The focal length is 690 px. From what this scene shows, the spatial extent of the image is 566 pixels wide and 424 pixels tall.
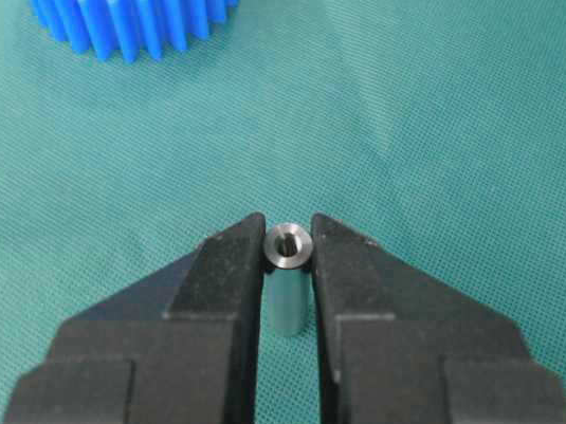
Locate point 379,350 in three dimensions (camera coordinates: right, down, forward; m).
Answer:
(0.012, 0.018, 0.089)

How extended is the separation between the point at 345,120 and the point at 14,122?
0.363ft

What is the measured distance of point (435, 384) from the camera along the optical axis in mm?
81

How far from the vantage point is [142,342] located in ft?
0.291

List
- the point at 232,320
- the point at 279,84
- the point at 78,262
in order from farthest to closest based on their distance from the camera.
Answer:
the point at 279,84, the point at 78,262, the point at 232,320

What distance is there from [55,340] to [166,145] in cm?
14.3

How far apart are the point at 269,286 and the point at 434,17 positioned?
0.475 ft

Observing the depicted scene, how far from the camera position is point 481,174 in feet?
0.725

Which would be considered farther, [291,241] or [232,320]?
[291,241]

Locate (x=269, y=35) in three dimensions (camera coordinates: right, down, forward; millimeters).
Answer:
(-5, -64, 249)

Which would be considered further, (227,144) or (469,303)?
(227,144)

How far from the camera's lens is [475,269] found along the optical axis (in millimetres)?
205

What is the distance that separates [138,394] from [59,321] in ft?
0.416

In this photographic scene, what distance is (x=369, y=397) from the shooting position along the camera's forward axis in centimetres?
8.4

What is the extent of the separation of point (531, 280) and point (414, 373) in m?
0.134

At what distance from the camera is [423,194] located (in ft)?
0.714

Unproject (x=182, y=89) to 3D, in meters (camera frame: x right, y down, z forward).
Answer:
(-0.035, -0.042, 0.237)

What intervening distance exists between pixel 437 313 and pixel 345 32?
171 mm

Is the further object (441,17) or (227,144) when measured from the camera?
(441,17)

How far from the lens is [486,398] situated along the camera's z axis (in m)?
0.080

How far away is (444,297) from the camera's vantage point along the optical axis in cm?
10.5

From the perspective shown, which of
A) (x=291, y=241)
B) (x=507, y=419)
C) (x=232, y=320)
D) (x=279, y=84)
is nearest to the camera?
(x=507, y=419)

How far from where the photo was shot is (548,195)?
8.57 inches
